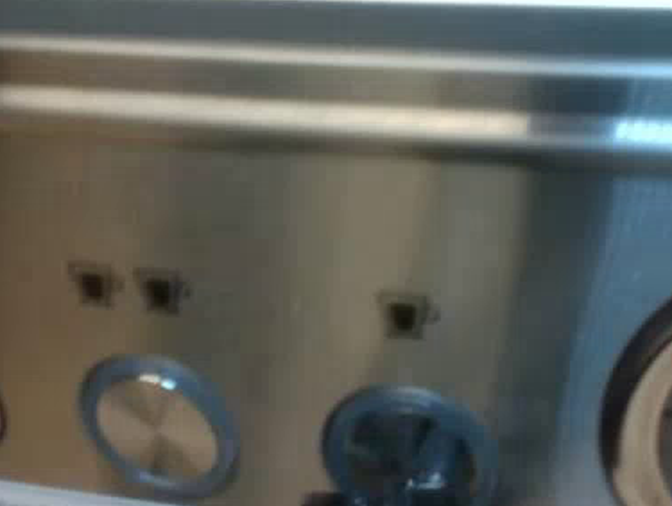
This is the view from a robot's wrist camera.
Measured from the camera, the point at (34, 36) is 0.10 meters away.
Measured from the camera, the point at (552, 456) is 0.11 meters away.
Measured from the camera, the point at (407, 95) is 0.10 meters away.
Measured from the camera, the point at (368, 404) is 0.12 meters away.
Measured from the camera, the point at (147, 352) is 0.12 meters away.
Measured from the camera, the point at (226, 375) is 0.12 meters away.
